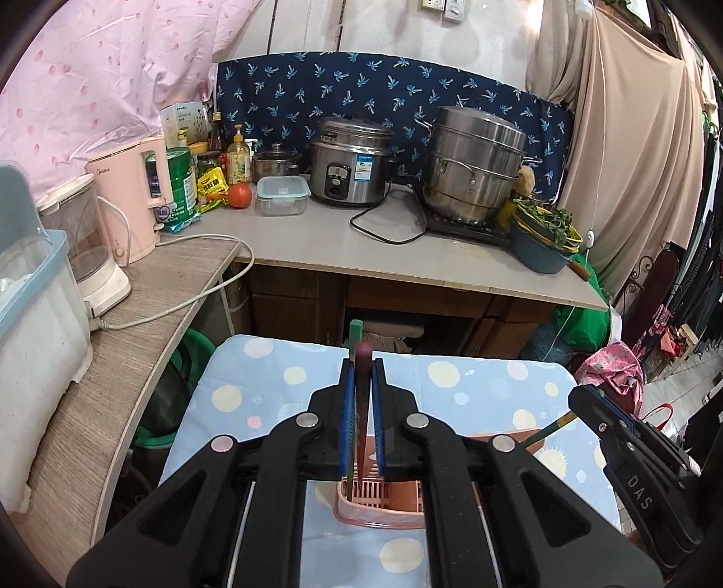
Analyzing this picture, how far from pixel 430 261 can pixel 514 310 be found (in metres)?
0.376

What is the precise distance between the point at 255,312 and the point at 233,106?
2.683 ft

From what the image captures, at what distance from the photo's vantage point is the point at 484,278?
0.620m

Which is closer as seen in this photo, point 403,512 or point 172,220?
point 403,512

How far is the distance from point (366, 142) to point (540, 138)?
721 millimetres

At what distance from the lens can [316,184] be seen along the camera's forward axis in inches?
30.59

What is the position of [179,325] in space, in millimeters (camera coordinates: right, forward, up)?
(-273, 347, -48)

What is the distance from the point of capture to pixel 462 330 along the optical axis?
0.928 meters

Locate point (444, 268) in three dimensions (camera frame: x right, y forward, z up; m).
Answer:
(0.190, 0.623, 0.057)

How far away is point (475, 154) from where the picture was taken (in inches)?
24.07

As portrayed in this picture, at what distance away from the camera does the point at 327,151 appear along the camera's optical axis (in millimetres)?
709

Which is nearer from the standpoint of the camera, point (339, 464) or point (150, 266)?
point (339, 464)

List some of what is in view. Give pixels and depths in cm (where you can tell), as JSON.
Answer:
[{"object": "pink kettle", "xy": [136, 199], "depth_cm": 39.7}, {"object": "blue dotted cloth", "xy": [452, 376], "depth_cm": 42.0}, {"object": "steamer pot", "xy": [475, 168], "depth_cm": 62.5}, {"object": "pink slotted utensil basket", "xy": [384, 495], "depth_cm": 26.9}, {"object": "dish box", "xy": [36, 326]}, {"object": "wooden side shelf", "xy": [134, 313], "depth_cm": 34.0}]

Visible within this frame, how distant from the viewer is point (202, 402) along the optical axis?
0.329 m

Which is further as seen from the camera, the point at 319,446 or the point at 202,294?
the point at 202,294

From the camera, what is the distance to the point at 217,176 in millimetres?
737

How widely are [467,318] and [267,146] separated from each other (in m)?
0.992

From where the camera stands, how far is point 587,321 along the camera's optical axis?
0.760 metres
